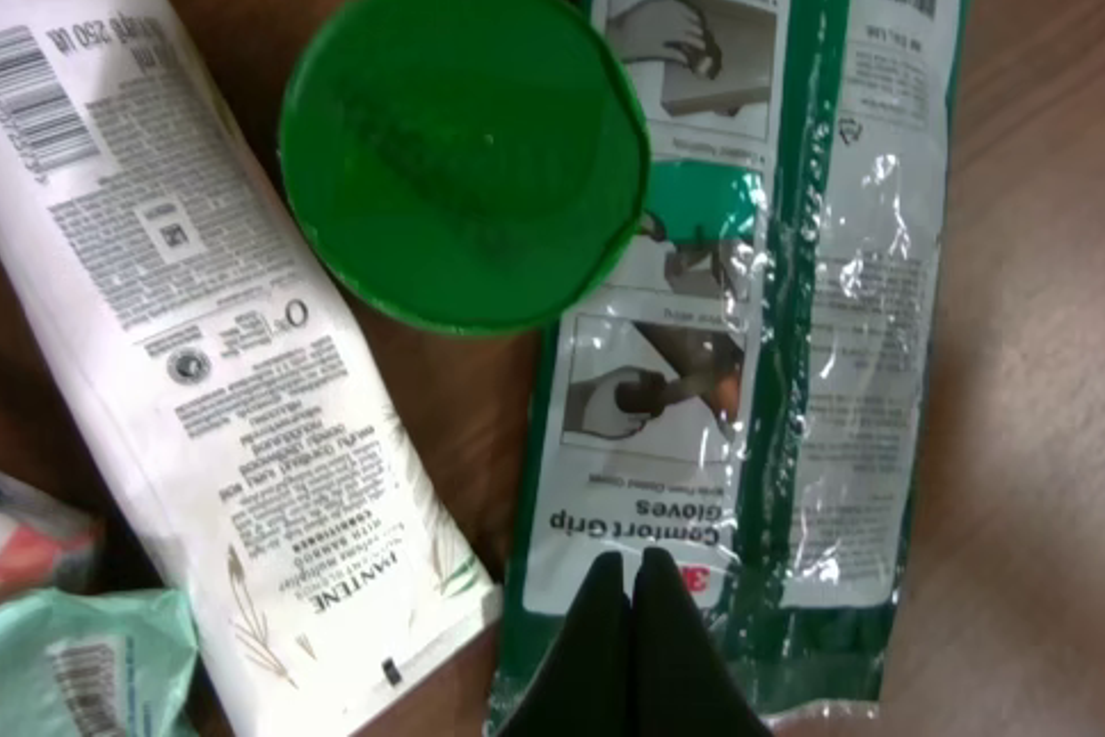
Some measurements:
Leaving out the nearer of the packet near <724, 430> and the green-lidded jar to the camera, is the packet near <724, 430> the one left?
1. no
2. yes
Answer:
2. yes
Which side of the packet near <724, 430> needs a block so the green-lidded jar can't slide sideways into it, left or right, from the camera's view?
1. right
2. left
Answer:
2. left
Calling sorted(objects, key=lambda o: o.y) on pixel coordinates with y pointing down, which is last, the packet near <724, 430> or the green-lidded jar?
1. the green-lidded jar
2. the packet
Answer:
2. the packet
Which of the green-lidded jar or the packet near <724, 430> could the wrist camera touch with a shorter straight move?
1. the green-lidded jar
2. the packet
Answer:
1. the green-lidded jar
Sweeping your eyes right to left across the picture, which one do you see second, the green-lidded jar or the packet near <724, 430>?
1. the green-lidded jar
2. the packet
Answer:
1. the green-lidded jar
